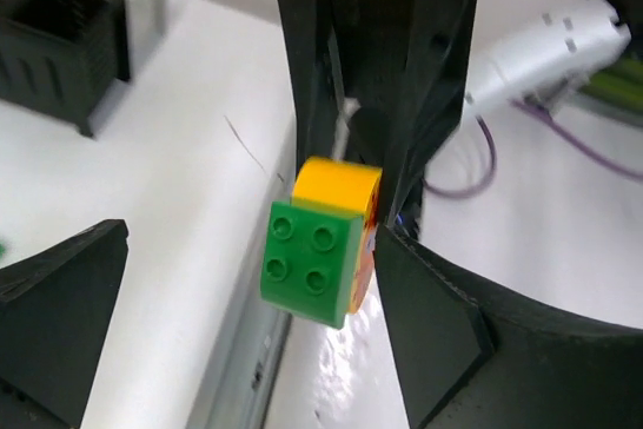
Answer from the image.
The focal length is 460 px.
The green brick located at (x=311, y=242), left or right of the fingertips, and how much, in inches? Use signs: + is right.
0.9
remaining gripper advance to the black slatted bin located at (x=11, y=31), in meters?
0.310
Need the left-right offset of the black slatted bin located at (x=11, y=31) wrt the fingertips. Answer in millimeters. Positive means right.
-243
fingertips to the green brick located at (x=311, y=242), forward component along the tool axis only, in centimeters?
0.9
